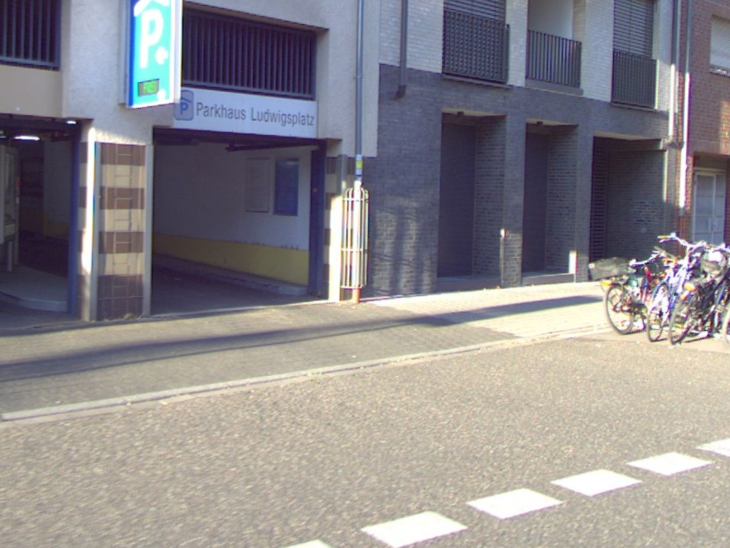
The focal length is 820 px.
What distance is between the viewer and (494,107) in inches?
562

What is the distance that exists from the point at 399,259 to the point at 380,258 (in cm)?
43

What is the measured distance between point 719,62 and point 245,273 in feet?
42.5

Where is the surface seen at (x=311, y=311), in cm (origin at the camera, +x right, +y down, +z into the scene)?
(-69, 46, 1061)

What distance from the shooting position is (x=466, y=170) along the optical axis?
1481 cm

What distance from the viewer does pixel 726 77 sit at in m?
20.2

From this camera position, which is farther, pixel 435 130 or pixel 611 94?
pixel 611 94

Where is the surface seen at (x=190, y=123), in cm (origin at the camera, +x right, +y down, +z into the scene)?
(-219, -180, 1006)

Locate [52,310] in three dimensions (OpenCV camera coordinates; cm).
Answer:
(-373, 45, 946)

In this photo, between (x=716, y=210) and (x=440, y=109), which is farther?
(x=716, y=210)

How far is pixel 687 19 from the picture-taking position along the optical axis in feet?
61.6

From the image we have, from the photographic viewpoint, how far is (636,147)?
63.0ft

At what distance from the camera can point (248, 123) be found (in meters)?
10.8

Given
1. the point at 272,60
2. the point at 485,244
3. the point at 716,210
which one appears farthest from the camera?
the point at 716,210

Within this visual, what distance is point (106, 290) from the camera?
30.2 feet

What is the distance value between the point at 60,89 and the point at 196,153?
20.2 feet

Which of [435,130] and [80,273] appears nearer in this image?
[80,273]

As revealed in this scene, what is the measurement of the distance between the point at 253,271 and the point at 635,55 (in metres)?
9.15

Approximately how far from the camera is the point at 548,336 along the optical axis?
9.95 meters

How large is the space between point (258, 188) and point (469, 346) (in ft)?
18.4

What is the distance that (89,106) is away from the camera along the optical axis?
8853 mm

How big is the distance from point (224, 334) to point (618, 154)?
43.3 ft

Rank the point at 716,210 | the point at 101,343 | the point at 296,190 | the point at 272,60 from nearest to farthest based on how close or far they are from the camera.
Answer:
the point at 101,343
the point at 272,60
the point at 296,190
the point at 716,210
